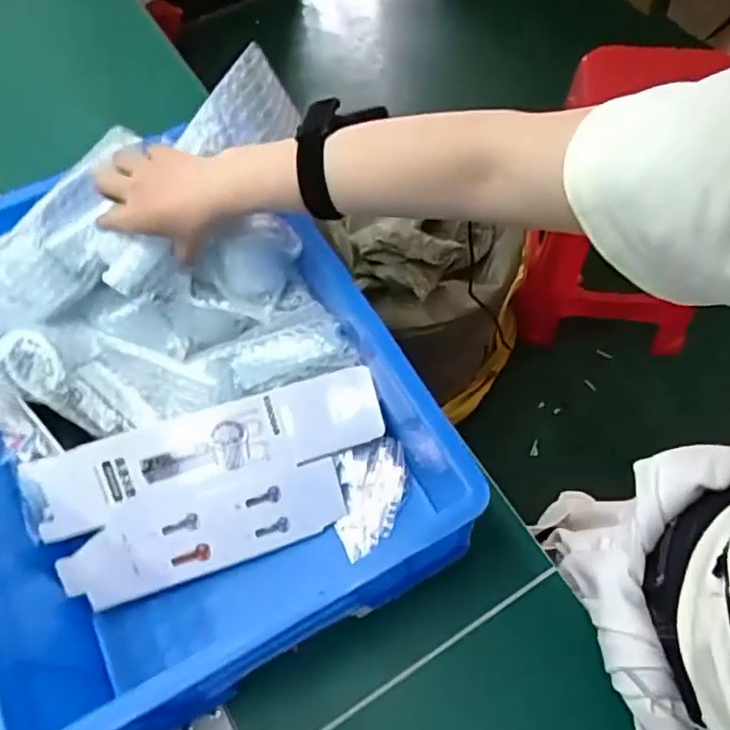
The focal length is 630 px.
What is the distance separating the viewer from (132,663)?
533 mm

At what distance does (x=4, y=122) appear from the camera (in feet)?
5.952

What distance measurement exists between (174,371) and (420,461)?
234 mm

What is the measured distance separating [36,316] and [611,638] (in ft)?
1.770

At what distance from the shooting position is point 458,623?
1.810 feet

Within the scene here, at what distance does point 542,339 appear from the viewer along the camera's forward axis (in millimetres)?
1415

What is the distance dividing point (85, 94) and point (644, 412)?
164.7cm

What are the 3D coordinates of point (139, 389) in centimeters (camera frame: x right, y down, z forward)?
(-20.0, 2.3, 58.3)

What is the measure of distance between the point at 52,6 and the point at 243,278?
50.16 inches

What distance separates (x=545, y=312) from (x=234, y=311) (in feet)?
3.090

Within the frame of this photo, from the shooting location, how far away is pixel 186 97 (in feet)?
5.957

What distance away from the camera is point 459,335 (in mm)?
1252

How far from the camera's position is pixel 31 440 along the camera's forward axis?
0.562 metres

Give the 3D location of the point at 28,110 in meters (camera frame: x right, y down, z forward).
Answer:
(-0.901, -0.684, 1.795)

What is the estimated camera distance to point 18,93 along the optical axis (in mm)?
1725

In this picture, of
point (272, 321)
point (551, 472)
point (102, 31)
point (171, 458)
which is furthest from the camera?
point (102, 31)

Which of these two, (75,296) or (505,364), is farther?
(505,364)

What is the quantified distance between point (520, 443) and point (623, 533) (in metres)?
0.895

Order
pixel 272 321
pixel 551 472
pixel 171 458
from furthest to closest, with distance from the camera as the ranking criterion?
1. pixel 551 472
2. pixel 272 321
3. pixel 171 458

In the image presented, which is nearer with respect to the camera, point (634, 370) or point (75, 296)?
point (75, 296)

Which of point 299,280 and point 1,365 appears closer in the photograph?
point 1,365

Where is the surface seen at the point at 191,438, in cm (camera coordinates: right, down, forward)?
(-14.6, 6.3, 54.7)

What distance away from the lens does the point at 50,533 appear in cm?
53.6
